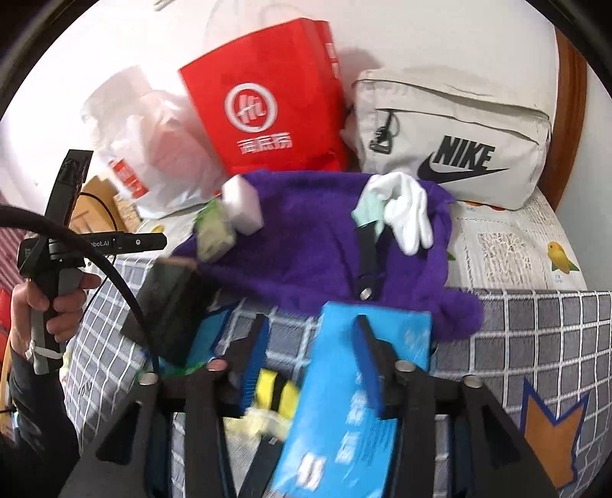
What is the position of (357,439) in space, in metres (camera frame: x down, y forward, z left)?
(0.114, 0.116, -0.029)

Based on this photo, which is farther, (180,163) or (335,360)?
(180,163)

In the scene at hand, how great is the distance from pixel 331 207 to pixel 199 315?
23.4 centimetres

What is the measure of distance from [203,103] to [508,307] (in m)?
0.511

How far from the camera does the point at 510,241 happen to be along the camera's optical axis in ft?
0.781

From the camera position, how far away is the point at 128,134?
27.2 centimetres

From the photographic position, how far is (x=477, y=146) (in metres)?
0.230

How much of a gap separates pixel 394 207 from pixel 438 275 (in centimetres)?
9.3

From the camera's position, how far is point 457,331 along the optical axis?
0.187 m

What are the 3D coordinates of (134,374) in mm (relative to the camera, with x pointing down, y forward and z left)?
(159, 232, 247)

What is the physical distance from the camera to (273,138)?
0.330 meters

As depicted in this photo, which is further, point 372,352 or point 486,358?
point 486,358

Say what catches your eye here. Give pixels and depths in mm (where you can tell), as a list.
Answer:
- black strap [365, 261]: 256 mm
- blue pack [360, 402]: 132 mm
- white sponge block [243, 205]: 304 mm
- grey checked sheet [536, 326]
- purple towel [318, 238]: 305 mm
- green tissue pack [216, 230]: 270 mm

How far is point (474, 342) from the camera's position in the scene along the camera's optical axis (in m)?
0.180

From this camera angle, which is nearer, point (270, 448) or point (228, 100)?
point (270, 448)

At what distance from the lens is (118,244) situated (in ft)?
0.508

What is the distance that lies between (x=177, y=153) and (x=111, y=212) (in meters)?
0.677

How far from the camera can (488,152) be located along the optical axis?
229 millimetres
